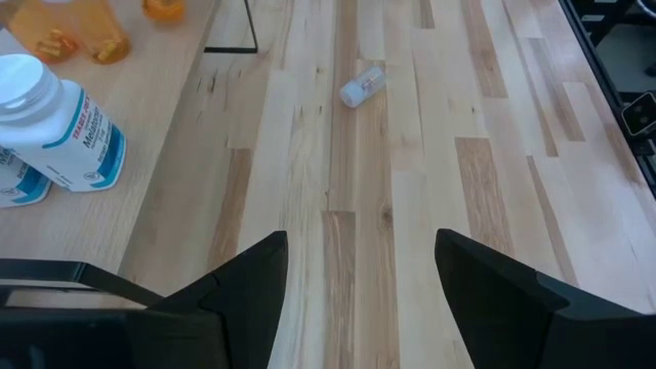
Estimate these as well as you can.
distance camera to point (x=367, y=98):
477 millimeters.
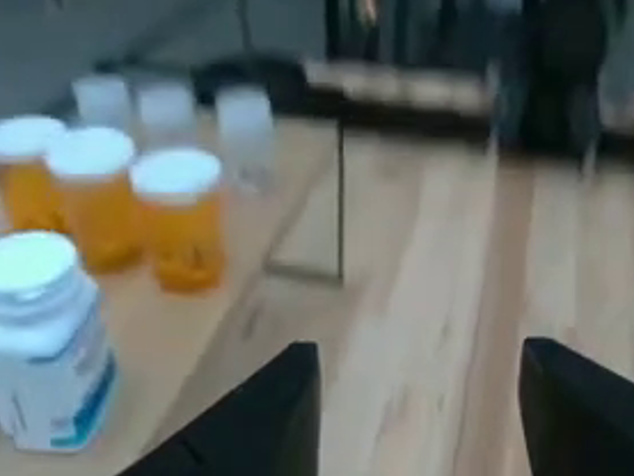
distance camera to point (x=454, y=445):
500 millimeters.
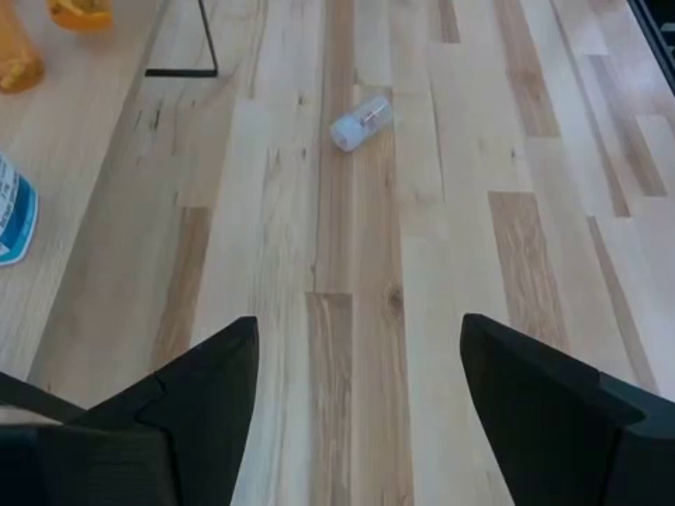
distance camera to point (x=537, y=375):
75 millimeters.
